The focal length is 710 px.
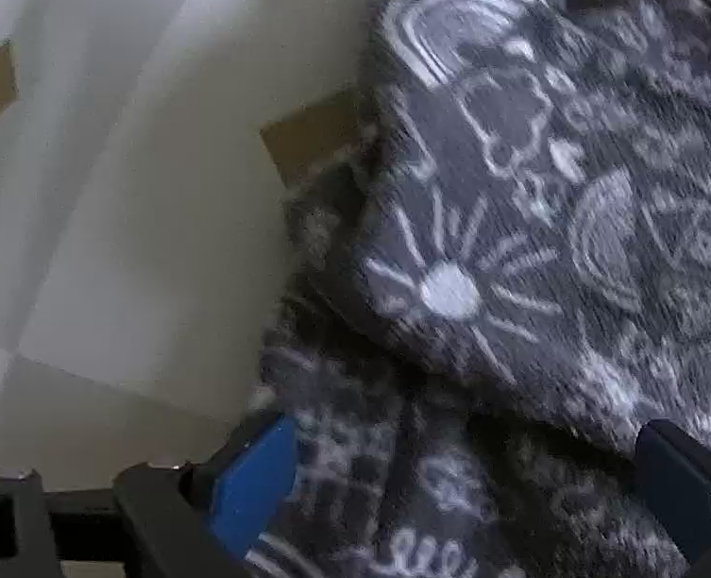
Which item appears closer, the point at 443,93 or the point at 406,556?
the point at 406,556

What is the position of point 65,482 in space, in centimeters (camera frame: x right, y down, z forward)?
(-8.6, 5.6, 19.1)

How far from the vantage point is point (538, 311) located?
186 millimetres

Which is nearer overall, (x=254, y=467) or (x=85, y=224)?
(x=254, y=467)

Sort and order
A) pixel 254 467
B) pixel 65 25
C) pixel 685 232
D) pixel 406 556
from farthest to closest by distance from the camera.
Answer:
pixel 65 25, pixel 685 232, pixel 406 556, pixel 254 467

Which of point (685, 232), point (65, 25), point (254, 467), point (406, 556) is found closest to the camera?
point (254, 467)

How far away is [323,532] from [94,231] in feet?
0.409

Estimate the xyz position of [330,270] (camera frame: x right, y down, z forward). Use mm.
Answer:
(-6, -5, 177)

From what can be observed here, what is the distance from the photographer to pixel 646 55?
0.796 feet

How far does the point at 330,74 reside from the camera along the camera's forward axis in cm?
24.7

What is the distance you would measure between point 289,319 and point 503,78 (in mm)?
100

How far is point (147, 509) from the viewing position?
0.294 ft

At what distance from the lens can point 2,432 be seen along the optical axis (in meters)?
0.199

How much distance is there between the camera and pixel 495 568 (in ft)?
0.579

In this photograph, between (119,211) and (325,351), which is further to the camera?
(119,211)

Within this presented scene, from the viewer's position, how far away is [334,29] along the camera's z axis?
0.259 meters

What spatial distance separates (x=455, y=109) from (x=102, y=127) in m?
0.131

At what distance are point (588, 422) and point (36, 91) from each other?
0.237 m

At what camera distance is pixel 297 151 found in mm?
231

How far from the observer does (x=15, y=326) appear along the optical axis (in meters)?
0.214

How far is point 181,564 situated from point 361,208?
0.127 m

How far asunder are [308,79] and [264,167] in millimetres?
40

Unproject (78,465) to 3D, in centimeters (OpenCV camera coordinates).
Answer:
(-8.2, 5.1, 19.3)
